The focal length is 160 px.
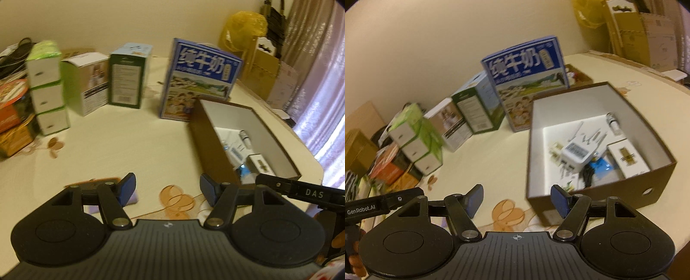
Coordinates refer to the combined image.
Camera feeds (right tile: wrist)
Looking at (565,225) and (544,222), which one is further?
(544,222)

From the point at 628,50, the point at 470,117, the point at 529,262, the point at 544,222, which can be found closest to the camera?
the point at 529,262

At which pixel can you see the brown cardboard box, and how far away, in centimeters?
(599, 194), 20.0 centimeters

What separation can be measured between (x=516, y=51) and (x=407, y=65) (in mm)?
1127

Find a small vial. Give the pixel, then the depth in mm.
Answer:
(613, 125), 402 mm

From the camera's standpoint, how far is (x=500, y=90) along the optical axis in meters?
0.477

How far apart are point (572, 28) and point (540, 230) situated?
1421 mm

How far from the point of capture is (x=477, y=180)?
469 millimetres

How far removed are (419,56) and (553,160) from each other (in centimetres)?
126.1

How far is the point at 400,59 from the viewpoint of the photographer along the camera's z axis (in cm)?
90.1

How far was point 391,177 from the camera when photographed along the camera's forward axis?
49.3cm

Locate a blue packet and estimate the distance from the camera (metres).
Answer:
(603, 165), 0.337 metres

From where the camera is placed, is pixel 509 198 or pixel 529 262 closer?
pixel 529 262

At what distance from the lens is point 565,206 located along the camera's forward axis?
0.316 feet

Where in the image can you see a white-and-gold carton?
[627,158]

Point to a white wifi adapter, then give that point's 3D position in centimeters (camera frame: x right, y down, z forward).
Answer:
(577, 154), at (12.5, 1.1, 32.3)

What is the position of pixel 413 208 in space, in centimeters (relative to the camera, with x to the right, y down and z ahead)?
(-5.7, 3.3, 7.1)

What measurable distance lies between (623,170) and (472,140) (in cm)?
56.1

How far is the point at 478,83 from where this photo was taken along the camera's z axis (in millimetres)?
542

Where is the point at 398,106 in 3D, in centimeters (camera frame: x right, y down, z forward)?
(-107.3, -38.7, 112.4)

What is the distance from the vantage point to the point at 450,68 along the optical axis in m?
1.062

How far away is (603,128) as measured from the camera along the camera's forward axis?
17.01 inches
